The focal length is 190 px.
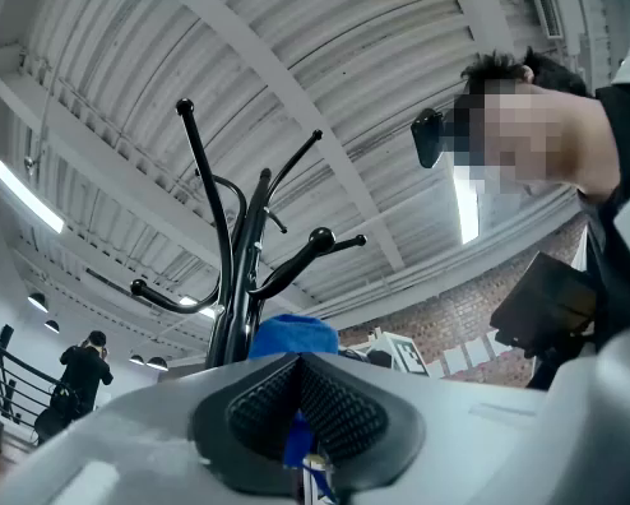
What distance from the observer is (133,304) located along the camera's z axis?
99.00 inches

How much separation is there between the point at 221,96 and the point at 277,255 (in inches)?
73.22

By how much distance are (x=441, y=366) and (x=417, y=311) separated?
0.79 metres

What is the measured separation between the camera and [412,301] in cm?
252.6

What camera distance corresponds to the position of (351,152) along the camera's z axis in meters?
1.61

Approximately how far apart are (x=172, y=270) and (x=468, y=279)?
4251 mm

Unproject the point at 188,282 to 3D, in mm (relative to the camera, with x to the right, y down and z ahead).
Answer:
(-2066, 489, 2732)

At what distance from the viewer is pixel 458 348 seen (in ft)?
6.20

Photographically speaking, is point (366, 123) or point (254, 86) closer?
point (254, 86)

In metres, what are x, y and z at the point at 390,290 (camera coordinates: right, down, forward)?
(1.066, 0.522, 2.596)

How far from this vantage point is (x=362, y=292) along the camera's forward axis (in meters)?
2.60

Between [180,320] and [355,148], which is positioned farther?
[180,320]

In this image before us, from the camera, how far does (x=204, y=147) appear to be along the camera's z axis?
141.3 centimetres

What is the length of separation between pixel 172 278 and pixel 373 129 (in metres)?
3.38

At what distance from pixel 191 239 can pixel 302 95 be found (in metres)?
1.63

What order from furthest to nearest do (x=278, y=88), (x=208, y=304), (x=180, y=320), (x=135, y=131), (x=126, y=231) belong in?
(x=180, y=320), (x=126, y=231), (x=135, y=131), (x=278, y=88), (x=208, y=304)

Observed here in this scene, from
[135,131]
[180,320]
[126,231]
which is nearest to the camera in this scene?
[135,131]

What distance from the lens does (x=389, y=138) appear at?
1.53 meters

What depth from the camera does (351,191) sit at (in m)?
1.62

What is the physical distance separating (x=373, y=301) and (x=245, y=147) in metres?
2.64

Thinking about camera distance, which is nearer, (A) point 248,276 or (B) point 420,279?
(A) point 248,276

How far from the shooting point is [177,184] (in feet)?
5.28

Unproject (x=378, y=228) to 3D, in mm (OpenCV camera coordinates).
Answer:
(644, -241, 1922)
